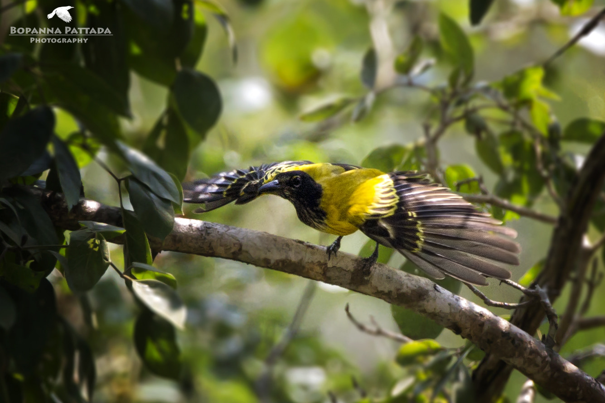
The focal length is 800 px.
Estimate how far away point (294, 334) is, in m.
1.064
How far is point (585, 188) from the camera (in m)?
0.814
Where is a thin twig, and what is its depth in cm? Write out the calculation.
Location: (376, 328)
Endpoints: (344, 310), (409, 342)
Apparent size = √((409 − 344)² + (342 − 310)²) = 72 px
Actual size ≈ 7.3 cm
Distance from the camera = focal length × actual size ÷ apparent size = 800 × 7.3 ÷ 72 = 81.1 cm
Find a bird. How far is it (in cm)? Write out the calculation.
Location: (376, 214)
Endpoints: (185, 182), (519, 250)
Apparent size = √((519 − 185)² + (250 − 182)²) = 341 px
Actual size ≈ 29.6 cm
Distance from the camera = focal length × actual size ÷ apparent size = 800 × 29.6 ÷ 341 = 69.4 cm
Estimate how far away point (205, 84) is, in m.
0.762
